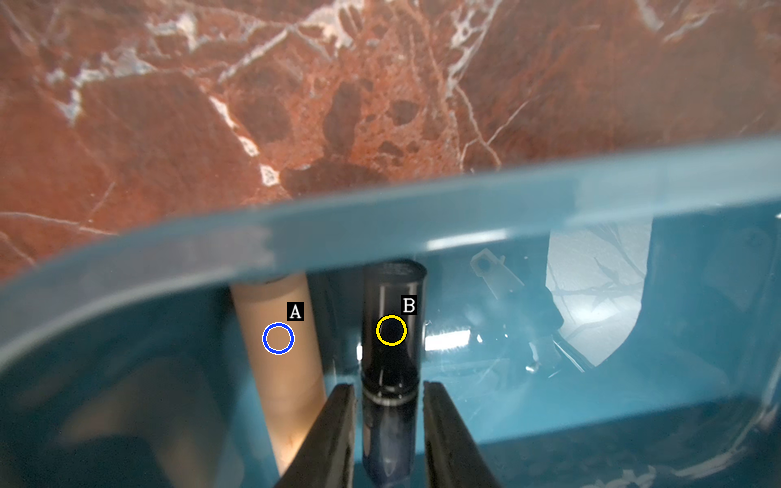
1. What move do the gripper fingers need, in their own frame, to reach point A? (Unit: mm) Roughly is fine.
left: 32, up: 29 and back: 3
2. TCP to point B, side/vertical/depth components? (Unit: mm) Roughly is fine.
right: 1, up: 31 and back: 2
